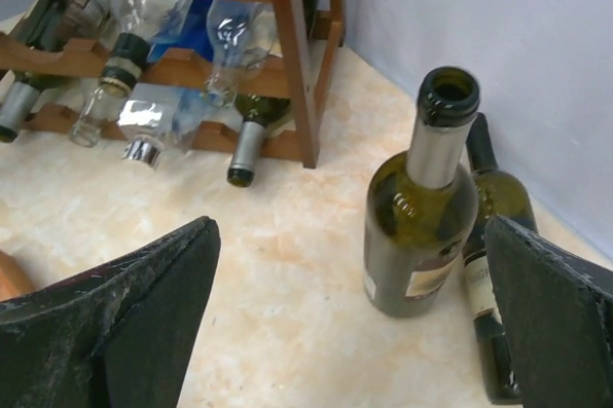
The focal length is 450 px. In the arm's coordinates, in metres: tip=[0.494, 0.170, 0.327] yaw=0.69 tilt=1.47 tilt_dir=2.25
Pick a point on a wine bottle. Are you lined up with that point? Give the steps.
Wine bottle: pixel (150, 12)
Going straight down, the gripper lands at: (343, 379)
Offset right in the image: about -0.187 m
Offset up in the image: about 0.284 m
Image right, in the arm's axes = (cos(yaw), sin(yaw)) = (cos(0.69), sin(0.69)) = (0.771, 0.637)
Image up, in the arm's axes = (-sin(yaw), cos(yaw)) = (-0.637, 0.771)
Move = offset right * image right + offset up * image up = -0.187 * (0.771, 0.637) + 0.284 * (-0.637, 0.771) = (-0.325, 0.100) m
Target = tip + move = (0.494, 0.170) + (-0.325, 0.100) = (0.169, 0.270) m
Length of the move = sqrt((-0.325)^2 + 0.100^2) = 0.340 m
Lined up (within 0.02 m)? 0.340 >= 0.02, so no
